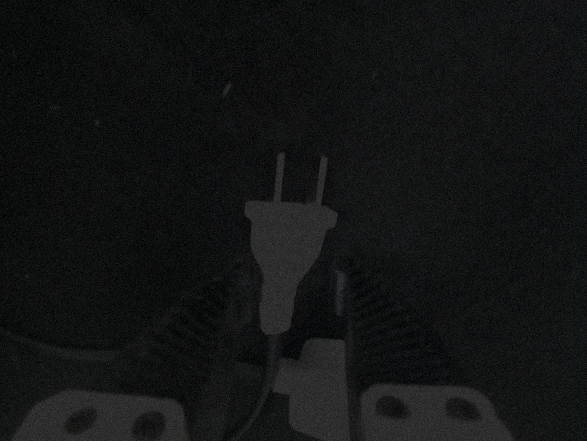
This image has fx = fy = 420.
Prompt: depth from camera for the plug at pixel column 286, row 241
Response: 11.2 cm.

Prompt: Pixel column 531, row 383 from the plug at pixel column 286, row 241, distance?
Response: 11.0 cm.

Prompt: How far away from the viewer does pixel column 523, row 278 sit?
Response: 13.2 cm.

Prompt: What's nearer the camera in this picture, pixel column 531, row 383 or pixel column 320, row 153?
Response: Pixel column 320, row 153.

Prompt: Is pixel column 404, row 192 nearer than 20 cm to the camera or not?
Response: Yes.

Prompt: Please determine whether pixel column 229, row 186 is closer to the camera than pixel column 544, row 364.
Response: Yes.

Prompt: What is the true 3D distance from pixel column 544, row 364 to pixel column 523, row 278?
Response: 3.9 cm.

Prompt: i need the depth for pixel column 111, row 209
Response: 12.4 cm.

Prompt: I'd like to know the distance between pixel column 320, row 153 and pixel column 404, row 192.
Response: 2.7 cm.

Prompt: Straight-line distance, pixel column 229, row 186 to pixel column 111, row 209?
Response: 3.6 cm.

